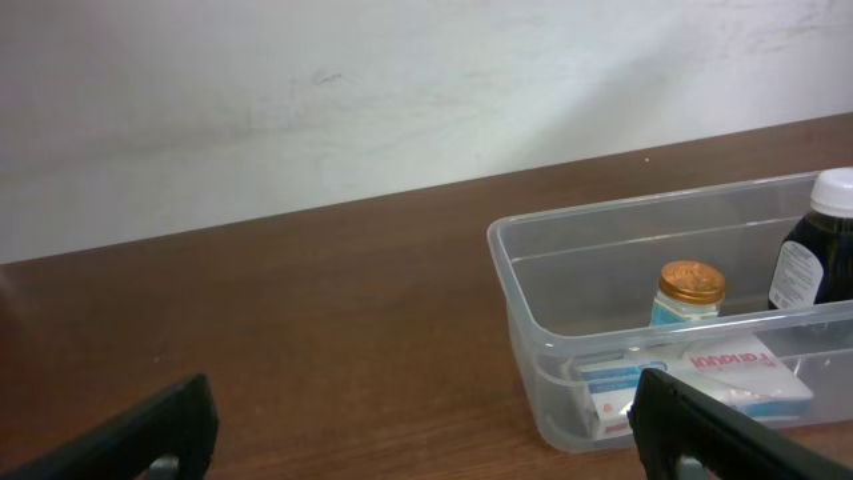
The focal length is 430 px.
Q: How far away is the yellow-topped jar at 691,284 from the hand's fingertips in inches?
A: Measured at the fingertips, my distance to the yellow-topped jar at 691,284 is 10.8 inches.
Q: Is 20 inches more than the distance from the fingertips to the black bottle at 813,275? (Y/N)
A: Y
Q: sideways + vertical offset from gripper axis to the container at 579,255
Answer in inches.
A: Aligning the claw with the container at 579,255 in the tool frame takes 4.5 inches right and 3.2 inches down.
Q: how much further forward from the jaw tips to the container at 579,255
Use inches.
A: In the gripper's forward direction, the gap from the tips to the container at 579,255 measures 8.5 inches.
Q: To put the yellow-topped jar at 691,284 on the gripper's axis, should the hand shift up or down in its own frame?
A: For pointing at the yellow-topped jar at 691,284, the required vertical shift in the tool frame is down.
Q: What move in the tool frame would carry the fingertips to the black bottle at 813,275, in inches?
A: The fingertips will meet the black bottle at 813,275 after a gripper-frame move of 10.1 inches right, 2.9 inches down and 6.9 inches forward.
